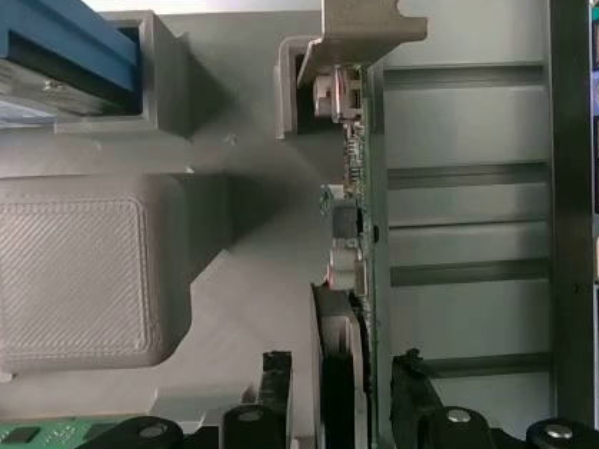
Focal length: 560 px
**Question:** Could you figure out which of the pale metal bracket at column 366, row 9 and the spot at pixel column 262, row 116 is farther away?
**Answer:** spot at pixel column 262, row 116

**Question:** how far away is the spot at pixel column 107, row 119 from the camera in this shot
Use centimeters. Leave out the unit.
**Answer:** 17.8

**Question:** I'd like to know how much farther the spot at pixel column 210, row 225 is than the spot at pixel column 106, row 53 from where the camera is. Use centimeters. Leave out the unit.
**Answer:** 2.9

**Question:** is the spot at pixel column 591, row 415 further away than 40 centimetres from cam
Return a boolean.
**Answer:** false

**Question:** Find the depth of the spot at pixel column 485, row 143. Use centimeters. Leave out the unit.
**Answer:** 22.4

